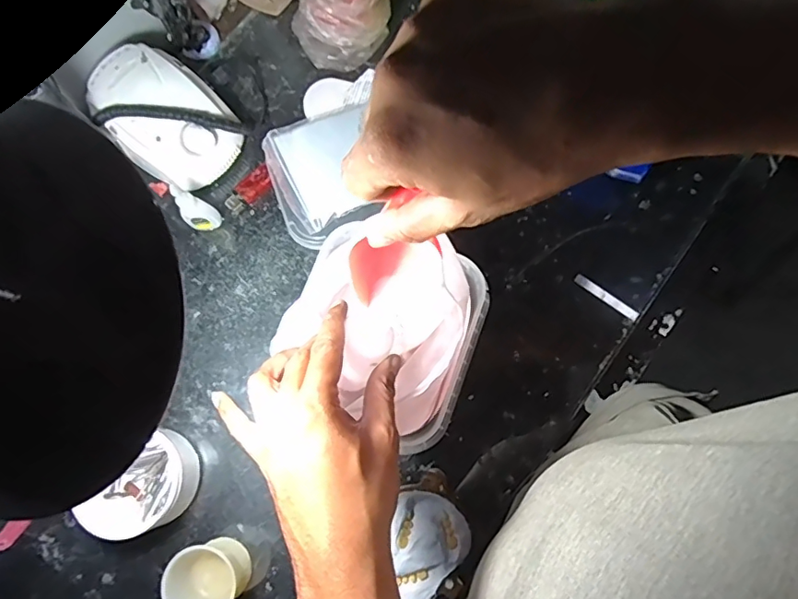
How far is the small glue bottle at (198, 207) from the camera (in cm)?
54.3
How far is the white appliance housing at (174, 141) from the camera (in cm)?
56.8
